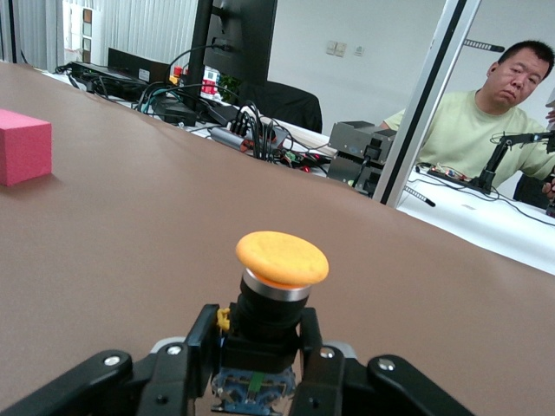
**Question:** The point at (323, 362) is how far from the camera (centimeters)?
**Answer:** Around 11.2 centimeters

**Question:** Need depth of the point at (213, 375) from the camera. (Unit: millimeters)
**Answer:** Around 145 millimeters

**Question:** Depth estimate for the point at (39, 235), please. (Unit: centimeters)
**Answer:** Around 27.9 centimeters

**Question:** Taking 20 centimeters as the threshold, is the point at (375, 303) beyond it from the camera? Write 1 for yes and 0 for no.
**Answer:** 1

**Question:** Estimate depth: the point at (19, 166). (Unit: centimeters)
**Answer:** Around 34.3 centimeters

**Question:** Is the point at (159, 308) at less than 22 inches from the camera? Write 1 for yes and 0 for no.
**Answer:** 1

